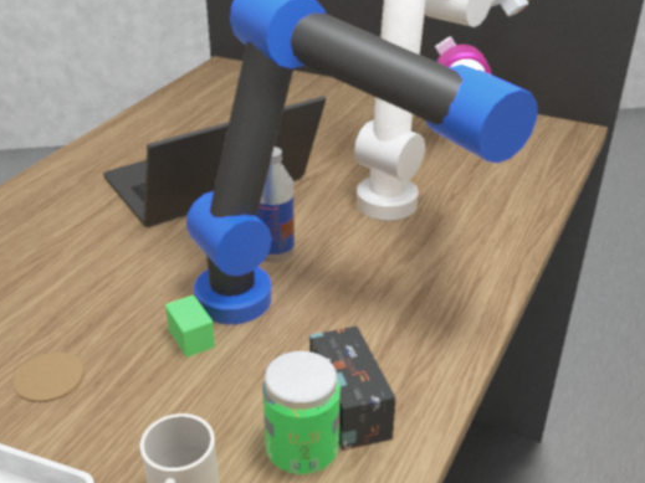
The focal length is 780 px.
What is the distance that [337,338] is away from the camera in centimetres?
95.6

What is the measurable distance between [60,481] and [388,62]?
588mm

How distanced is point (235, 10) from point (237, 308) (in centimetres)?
39.2

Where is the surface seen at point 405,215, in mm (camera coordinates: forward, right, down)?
(1305, 138, -43)

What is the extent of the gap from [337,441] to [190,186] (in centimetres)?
54.7

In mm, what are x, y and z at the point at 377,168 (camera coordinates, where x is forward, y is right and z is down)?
(1274, 88, -119)

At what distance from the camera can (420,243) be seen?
1.249 meters

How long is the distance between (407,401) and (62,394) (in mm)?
430

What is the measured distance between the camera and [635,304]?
8.505ft

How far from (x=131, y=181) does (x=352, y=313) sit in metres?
0.526

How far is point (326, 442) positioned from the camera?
0.849 meters

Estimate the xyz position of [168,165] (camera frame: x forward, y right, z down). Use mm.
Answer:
(1186, -237, -117)

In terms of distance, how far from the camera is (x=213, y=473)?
80.2 cm

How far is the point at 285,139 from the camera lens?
1.298m

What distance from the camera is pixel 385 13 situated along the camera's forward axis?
45.55 inches

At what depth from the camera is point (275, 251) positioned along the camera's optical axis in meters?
1.194

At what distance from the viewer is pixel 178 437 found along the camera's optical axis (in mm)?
839

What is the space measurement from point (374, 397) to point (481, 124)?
12.57 inches
